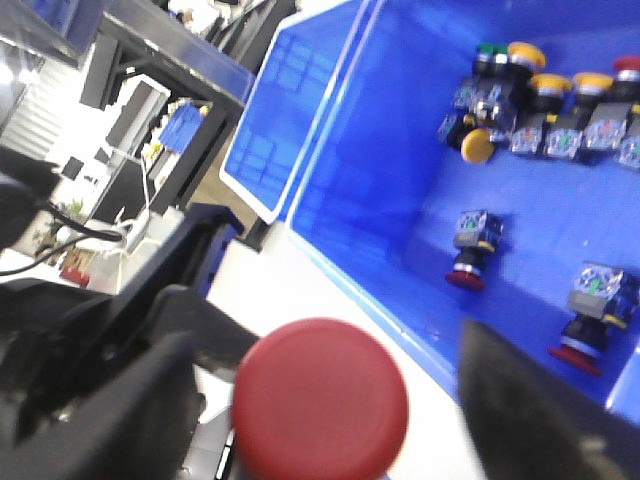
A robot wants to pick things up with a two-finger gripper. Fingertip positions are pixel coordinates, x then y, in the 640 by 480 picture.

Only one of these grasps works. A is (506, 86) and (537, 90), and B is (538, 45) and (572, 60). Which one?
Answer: A

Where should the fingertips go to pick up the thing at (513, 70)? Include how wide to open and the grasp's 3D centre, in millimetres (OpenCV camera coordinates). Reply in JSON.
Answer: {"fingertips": [[491, 132], [543, 48]], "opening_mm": 90, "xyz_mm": [198, -136, 491]}

